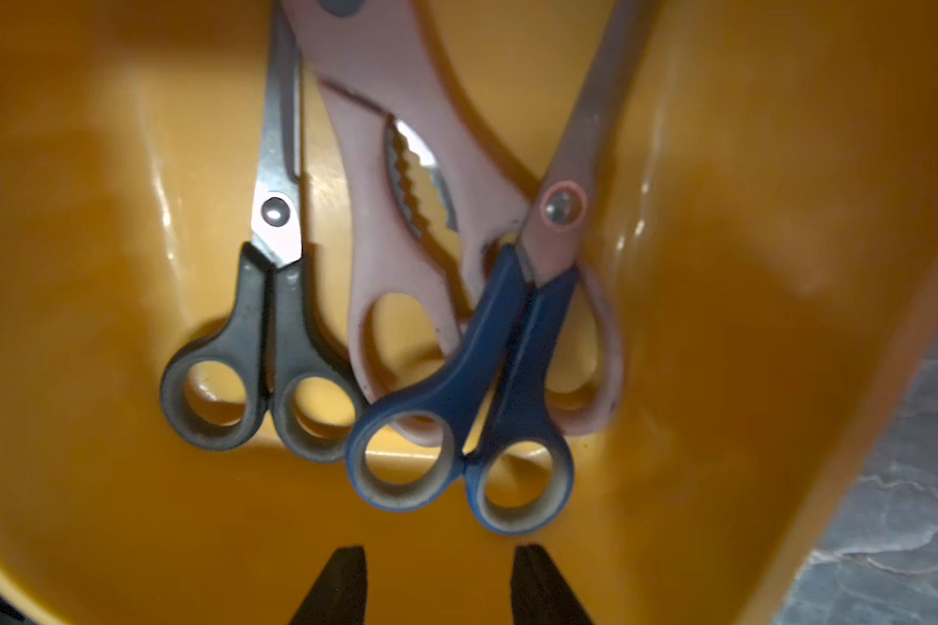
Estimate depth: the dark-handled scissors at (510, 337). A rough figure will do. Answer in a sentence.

The dark-handled scissors at (510, 337) are at a depth of 123 millimeters.

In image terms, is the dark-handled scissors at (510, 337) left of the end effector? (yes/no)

no

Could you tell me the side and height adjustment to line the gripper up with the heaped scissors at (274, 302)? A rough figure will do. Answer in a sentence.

For a straight-on approach to the heaped scissors at (274, 302), shift the end effector 48 millimeters left and 30 millimeters up.

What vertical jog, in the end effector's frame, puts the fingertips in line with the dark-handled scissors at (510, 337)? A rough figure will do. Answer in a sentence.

In the wrist view, the vertical jog that puts the tool tip in line with the dark-handled scissors at (510, 337) is 29 millimeters up.

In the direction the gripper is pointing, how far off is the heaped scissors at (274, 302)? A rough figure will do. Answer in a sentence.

Projected onto the approach axis, the distance from the fingertips to the heaped scissors at (274, 302) comes to 61 millimeters.

